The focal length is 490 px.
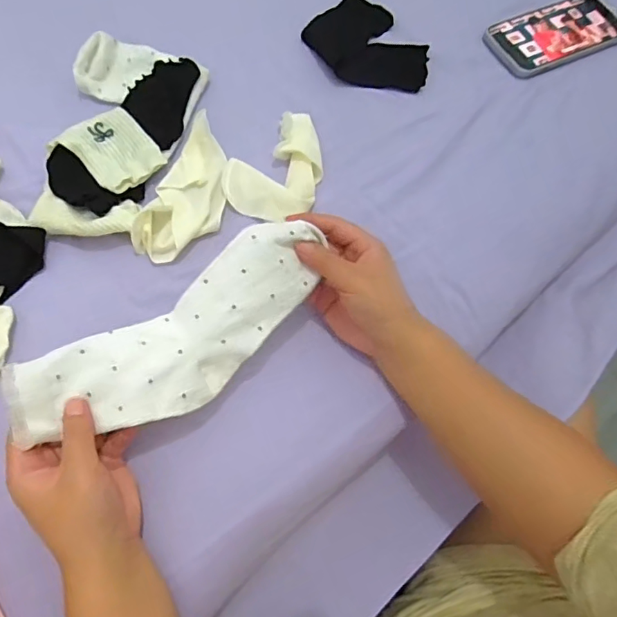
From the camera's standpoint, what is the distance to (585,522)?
0.345 metres

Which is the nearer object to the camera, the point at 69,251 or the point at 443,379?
the point at 443,379

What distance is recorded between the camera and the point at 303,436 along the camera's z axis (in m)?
0.429

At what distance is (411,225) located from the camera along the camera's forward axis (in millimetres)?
452

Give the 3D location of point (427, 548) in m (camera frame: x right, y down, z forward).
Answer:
(0.107, 0.215, 0.454)

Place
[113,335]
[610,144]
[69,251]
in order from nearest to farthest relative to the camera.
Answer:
[113,335] → [69,251] → [610,144]

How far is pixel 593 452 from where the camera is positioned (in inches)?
14.60

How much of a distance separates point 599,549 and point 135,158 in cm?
47.5

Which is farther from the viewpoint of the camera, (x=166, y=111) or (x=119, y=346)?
(x=166, y=111)

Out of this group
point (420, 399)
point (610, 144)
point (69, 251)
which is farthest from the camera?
point (610, 144)

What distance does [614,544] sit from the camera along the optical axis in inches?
12.42

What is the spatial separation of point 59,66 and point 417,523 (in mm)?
617

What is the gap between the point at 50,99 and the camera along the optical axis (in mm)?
514

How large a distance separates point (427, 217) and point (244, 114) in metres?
0.219

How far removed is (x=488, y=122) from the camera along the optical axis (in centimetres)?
48.9

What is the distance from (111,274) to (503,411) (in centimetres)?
34.2

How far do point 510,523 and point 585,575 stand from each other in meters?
0.058

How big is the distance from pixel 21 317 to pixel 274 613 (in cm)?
33.2

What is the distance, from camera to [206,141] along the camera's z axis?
46.9cm

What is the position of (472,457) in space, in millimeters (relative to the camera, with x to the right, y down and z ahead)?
(124, 112, 380)

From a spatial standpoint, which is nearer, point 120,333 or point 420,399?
point 120,333

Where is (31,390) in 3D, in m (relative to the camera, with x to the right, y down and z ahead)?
(-0.183, 0.054, 0.324)

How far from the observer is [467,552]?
0.498 m
